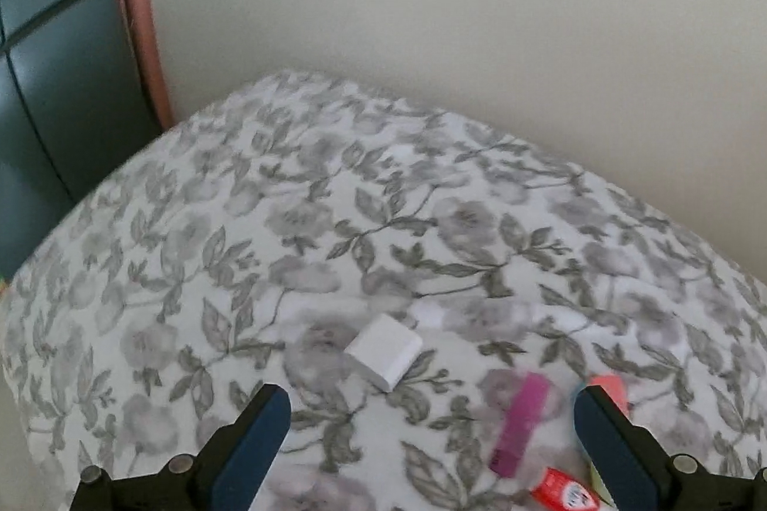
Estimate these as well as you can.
Before I do anything, I need to know how wide the white block located at (383, 350) is. Reply in plain English. -> Probably around 43mm.
Is the red-capped glue tube located at (567, 496) farther from the camera than the floral bedspread located at (373, 238), or is it the other way around? Reply in plain English. -> The floral bedspread, I'd say.
What's the camera depth reading for the white block located at (383, 350)? Reply in plain English. -> Around 243mm.
What's the range from the camera to the purple bar located at (518, 432)? Reply in plain English. -> That's 233mm.
